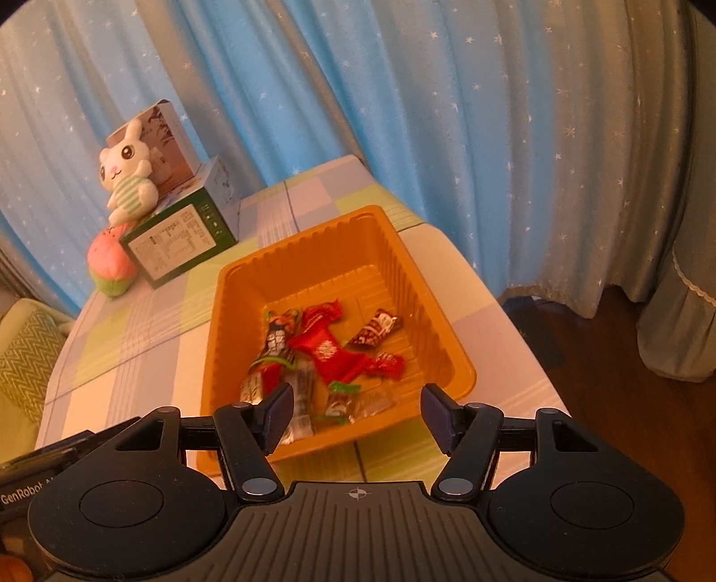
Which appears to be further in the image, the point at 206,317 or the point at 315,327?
the point at 206,317

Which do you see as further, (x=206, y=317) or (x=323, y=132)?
(x=323, y=132)

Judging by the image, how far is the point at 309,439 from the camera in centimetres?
21.0

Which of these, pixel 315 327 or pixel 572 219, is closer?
pixel 315 327

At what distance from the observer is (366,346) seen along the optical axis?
0.330 metres

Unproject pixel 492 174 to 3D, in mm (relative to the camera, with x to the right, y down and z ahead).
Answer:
(372, -371, 814)

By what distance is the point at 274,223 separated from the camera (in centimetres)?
58.6

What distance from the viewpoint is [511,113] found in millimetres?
685

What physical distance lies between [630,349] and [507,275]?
56.4 cm

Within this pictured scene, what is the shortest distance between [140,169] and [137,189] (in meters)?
0.036

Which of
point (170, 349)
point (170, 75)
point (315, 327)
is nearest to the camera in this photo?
point (315, 327)

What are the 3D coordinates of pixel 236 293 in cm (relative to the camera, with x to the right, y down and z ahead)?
(-14.5, -2.1, 39.0)

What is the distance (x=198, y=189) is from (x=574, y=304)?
123.2cm

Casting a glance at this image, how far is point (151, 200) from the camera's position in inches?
19.56

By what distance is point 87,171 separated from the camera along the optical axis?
2.312ft

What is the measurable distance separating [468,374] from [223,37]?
2.793ft

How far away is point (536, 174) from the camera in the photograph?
0.804m

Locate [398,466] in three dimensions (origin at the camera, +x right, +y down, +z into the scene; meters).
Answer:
(0.033, 0.122, 0.242)

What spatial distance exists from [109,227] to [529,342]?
1311mm

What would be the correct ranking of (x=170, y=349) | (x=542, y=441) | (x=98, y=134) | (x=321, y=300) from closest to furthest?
(x=542, y=441), (x=321, y=300), (x=170, y=349), (x=98, y=134)

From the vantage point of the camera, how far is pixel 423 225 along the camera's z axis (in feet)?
1.460

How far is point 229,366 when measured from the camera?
30.8cm

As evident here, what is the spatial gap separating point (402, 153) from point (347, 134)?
0.189 metres
